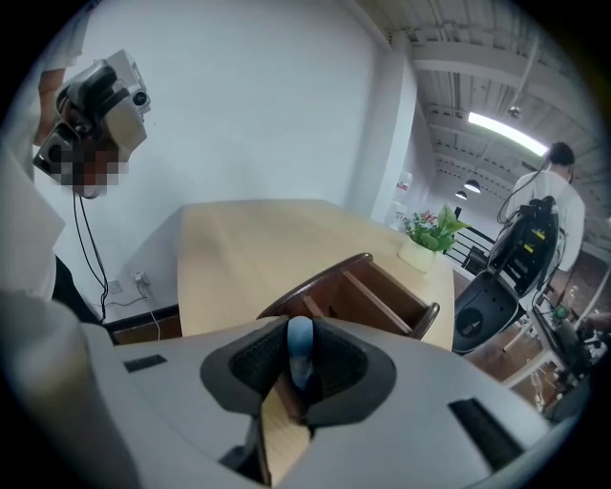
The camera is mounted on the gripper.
Tell me the distance between the camera and the point at x=198, y=244.
A) 62.9 cm
B) 30.8 cm
C) 128.4 cm
D) 262.1 cm
B
Guess how far the point at x=284, y=269 is from the lens.
A) 43.8 cm
B) 18.9 cm
C) 28.7 cm
C
Tell me if the point at x=224, y=149 is nearer to the camera than 86 cm.
A) Yes
B) No
A
From the camera, how far is the point at x=298, y=234?
A) 84.0 cm
B) 43.6 cm
B
Depth comparison between the point at x=209, y=268 and the point at x=410, y=253: which is farther?
A) the point at x=410, y=253
B) the point at x=209, y=268
A
Can you estimate how far the point at x=224, y=175 is from the point at x=284, y=269?
A) 56.3 cm
B) 36.2 cm
C) 87.6 cm
D) 136.2 cm
A
Along the viewing direction, how far away is the point at x=224, y=175?
A) 57.1 cm
B) 33.3 cm
A
Any idea how far the point at x=198, y=244 is from the point at x=224, y=149?
A) 94.7 cm
B) 23.1 cm
C) 46.8 cm
D) 11.4 cm
C
